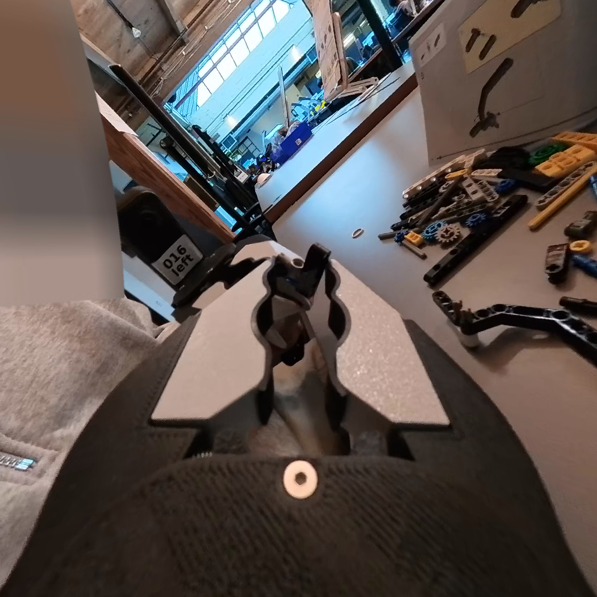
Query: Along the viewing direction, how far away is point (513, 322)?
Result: 13.4 cm
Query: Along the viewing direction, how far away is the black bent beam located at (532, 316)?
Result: 12.7 cm
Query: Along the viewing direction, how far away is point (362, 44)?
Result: 420.8 cm
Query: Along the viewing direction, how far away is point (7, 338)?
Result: 18.3 cm
